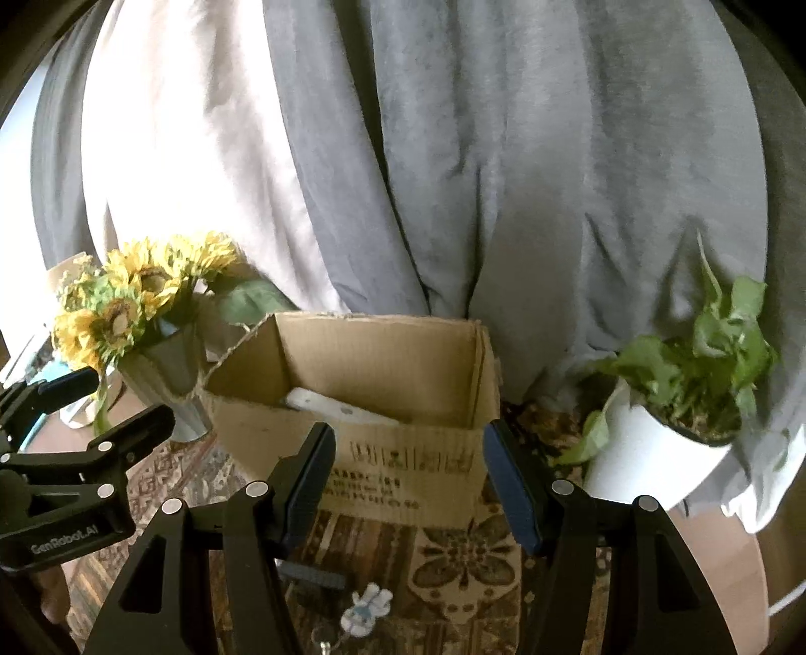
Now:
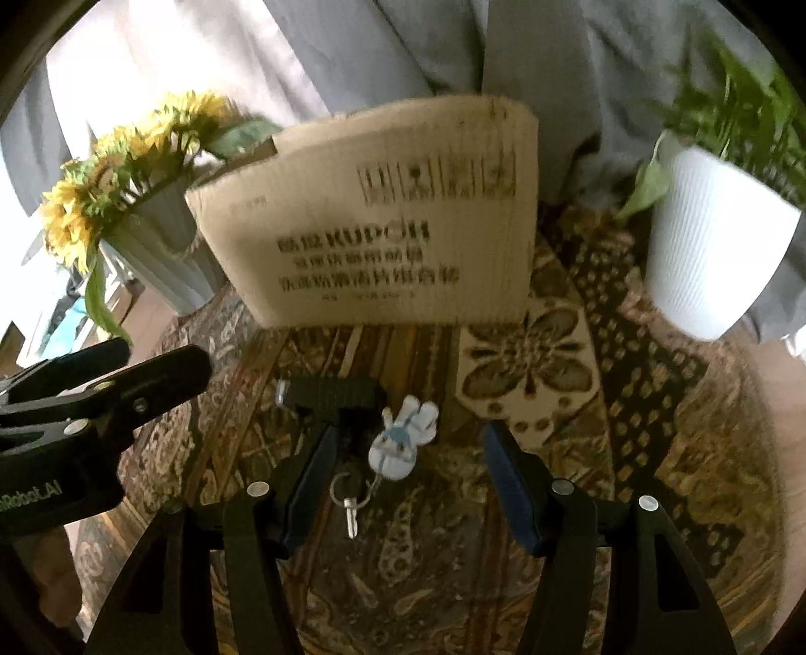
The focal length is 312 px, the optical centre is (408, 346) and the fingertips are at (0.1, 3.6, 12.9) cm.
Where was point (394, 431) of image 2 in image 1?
[360, 609]
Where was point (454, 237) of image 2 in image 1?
[418, 488]
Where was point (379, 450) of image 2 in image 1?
[349, 620]
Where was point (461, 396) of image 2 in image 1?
[411, 584]
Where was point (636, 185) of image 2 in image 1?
[583, 433]
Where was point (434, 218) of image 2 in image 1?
[405, 478]
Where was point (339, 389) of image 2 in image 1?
[319, 575]
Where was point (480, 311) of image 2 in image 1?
[434, 522]
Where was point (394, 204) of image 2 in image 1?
[376, 466]
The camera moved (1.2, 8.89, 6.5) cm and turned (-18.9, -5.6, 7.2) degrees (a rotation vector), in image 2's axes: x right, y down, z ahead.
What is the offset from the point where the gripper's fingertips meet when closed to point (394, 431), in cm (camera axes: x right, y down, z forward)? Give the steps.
Same point in image 1: (360, 609)
Lens distortion: too large to triangulate
Estimated depth ≈ 16.3 cm
Right of the camera ≈ -0.7 cm
Down from the camera ≈ 4.6 cm
From the fingertips = (right, down, depth) - fingertips = (-0.7, 4.6, 16.3) - (0.1, 3.6, 12.9) = (-0.8, 1.0, 3.4) cm
Between the fingers? no
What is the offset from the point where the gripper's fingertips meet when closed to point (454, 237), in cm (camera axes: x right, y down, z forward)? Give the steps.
Same point in image 1: (418, 488)
Lens distortion: too large to triangulate
Estimated depth ≈ 16.6 cm
Right of the camera ≈ 2.6 cm
Down from the camera ≈ -6.1 cm
From the fingertips = (right, down, depth) - fingertips = (2.6, -6.1, 16.6) - (0.1, 3.6, 12.9) = (2.5, -9.7, 3.7) cm
Between the fingers? no
